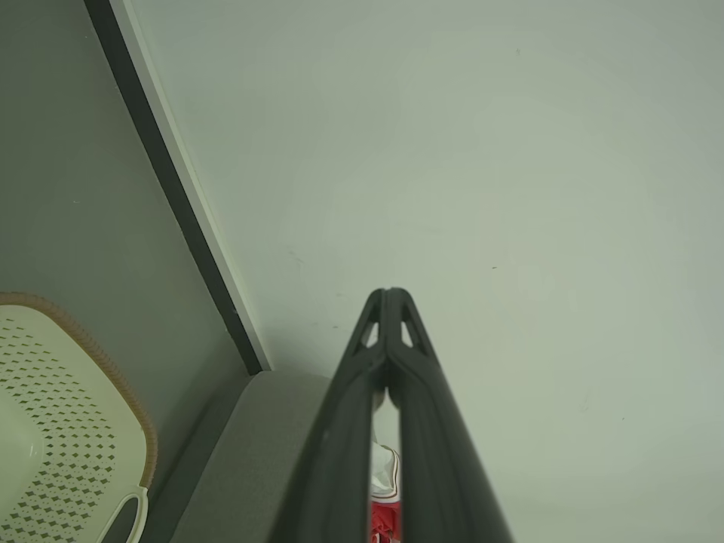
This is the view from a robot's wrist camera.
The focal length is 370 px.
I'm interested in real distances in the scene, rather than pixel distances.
Measure point column 277, row 167 to point column 192, row 87, straight line. Roughly is fine. Use a full sentence.
Answer: From point column 277, row 167 to point column 192, row 87 it is 17 cm.
How far do you reckon point column 636, row 318 is from point column 90, row 26? Roughly is fine. Use a full sentence.
Answer: A string stretched from point column 636, row 318 to point column 90, row 26 would measure 102 cm.
What's the distance from my viewpoint to point column 90, row 26? Roughly is fine. Use a full sentence.
Answer: The z-distance from the camera to point column 90, row 26 is 56 cm.
which one is more distant point column 34, row 425 or point column 108, row 142
Use a full sentence.
Answer: Between point column 34, row 425 and point column 108, row 142, the object deeper in the scene is point column 108, row 142.
Distance of point column 277, row 167 from the lens? Roughly is fine. Use a full sentence.
Answer: Point column 277, row 167 appears at a camera distance of 62 cm.
distance camera point column 636, row 318
Roughly is fine. Use a full sentence.
Answer: Looking through the camera, point column 636, row 318 is about 62 cm away.
need distance point column 34, row 425 to point column 108, row 142
Roughly is fine. Use a full sentence.
Answer: As the crow flies, point column 34, row 425 to point column 108, row 142 is 42 cm.
Point column 192, row 87 is how far from the camera? Roughly is fine. Use a full sentence.
Answer: The photo places point column 192, row 87 at a depth of 57 cm.
